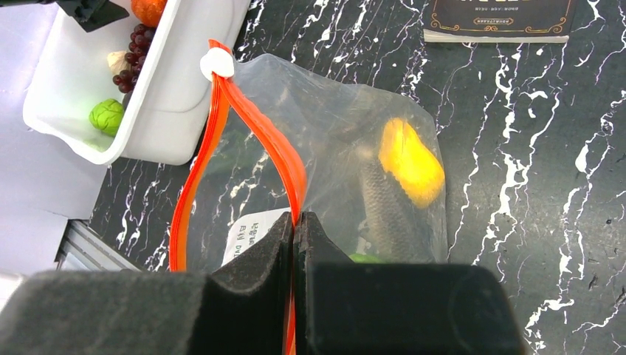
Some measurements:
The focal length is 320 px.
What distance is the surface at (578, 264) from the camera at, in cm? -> Approximately 29.2 centimetres.
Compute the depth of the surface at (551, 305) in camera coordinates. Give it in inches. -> Around 11.6 inches.
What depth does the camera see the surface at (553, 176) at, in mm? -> I'd estimate 312 millimetres.
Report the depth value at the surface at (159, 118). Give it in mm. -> The surface at (159, 118) sits about 452 millimetres away.
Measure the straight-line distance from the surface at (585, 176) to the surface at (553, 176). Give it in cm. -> 2.5 centimetres or so.
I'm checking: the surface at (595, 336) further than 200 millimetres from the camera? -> yes
